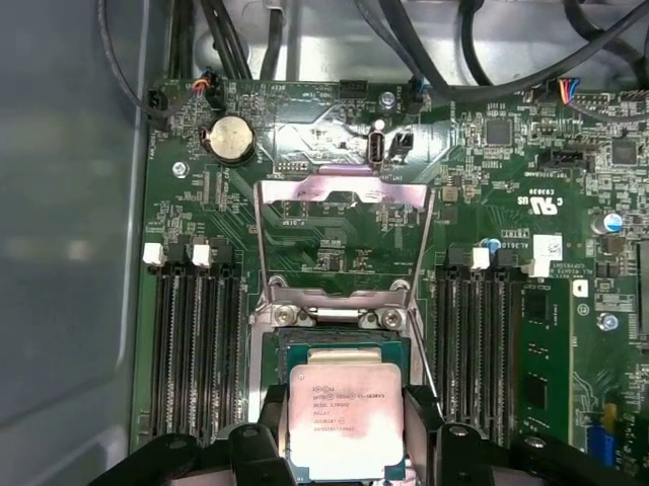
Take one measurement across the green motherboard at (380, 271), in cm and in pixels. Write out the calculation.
Real span ≈ 21.2 cm
Endpoints: (158, 259), (640, 287)
Span in pixels = √((640 − 158)² + (287 − 259)²) = 483 px
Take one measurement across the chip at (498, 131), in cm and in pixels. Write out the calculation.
Real span ≈ 1.2 cm
Endpoints: (498, 119), (498, 145)
Span in pixels = 145 − 119 = 26 px
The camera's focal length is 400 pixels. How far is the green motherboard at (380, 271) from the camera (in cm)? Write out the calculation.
Distance from the camera = focal length × real span / span in pixels = 400 × 21.2 / 483 = 17.6 cm
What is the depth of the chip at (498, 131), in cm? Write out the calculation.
Distance from the camera = focal length × real span / span in pixels = 400 × 1.2 / 26 = 18.5 cm
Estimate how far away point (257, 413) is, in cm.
17.6
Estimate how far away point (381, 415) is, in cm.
15.2
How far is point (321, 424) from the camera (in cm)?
15.2
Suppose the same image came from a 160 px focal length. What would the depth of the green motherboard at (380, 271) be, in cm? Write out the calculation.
Distance from the camera = focal length × real span / span in pixels = 160 × 21.2 / 483 = 7.0 cm
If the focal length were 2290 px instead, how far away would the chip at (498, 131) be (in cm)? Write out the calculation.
Distance from the camera = focal length × real span / span in pixels = 2290 × 1.2 / 26 = 105.7 cm
